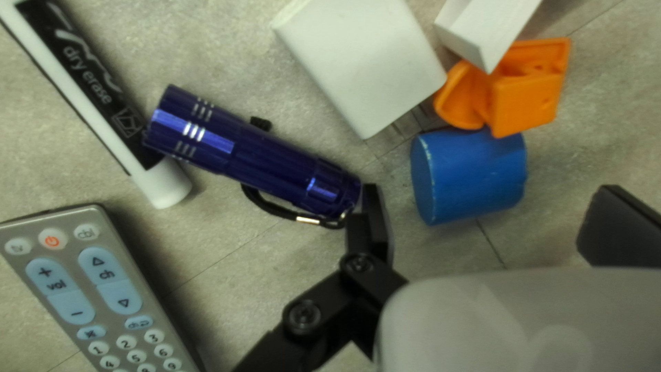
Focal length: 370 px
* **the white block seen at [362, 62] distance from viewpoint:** 12.4 cm
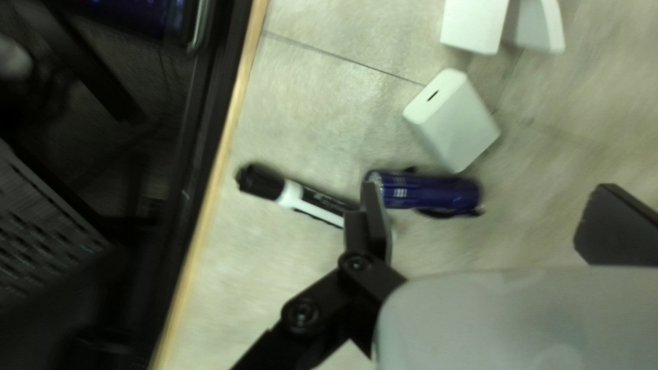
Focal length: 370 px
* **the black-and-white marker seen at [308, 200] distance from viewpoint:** 22.2 cm
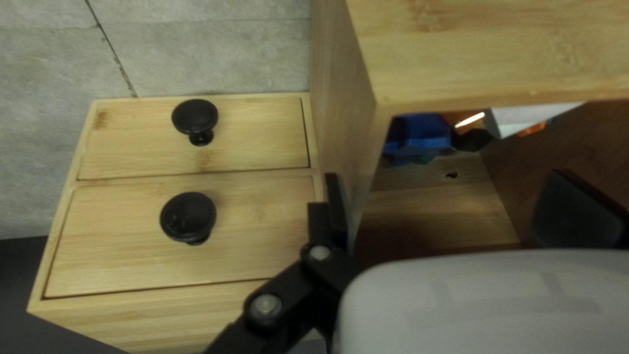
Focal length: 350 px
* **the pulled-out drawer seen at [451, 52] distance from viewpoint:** 11.0 cm
